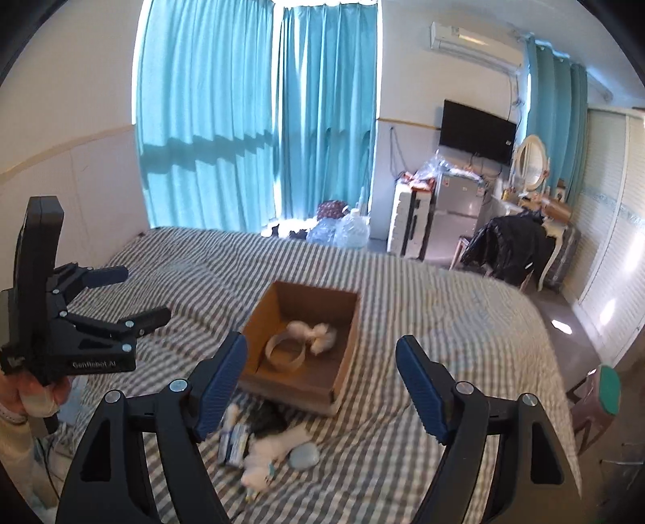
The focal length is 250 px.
d(pixel x=425, y=110, the cardboard box at pixel x=300, y=351) (millimeters) = 2209
d(pixel x=268, y=175, pixel x=320, y=288) (millimeters) = 2011
d(pixel x=186, y=366, pixel x=415, y=83) (millimeters) = 2436
d(pixel x=397, y=224, pixel x=207, y=317) (millimeters) = 1729
